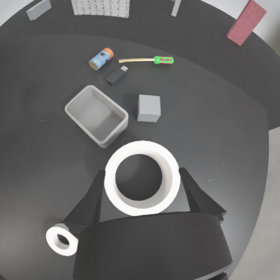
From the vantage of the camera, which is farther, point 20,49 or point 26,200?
point 20,49

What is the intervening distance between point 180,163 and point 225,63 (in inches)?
68.01

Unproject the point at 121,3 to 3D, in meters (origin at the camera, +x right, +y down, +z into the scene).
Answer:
(-0.192, -1.673, 1.030)

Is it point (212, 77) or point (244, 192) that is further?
point (212, 77)

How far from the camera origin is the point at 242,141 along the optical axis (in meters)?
0.250

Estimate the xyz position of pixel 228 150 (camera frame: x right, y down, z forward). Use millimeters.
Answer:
(182, 21, 239)

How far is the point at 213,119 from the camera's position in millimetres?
250

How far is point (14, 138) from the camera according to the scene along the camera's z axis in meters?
0.191

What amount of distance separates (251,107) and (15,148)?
22.90 inches

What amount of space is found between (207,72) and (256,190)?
0.318m

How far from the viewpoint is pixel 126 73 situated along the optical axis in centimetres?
25.0

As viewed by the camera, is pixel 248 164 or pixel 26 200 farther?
pixel 248 164

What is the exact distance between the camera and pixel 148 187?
20.6 centimetres

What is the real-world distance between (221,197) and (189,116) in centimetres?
17.4

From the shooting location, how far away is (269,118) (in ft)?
3.824

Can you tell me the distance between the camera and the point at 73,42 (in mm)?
262

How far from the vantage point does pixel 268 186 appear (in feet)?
1.039
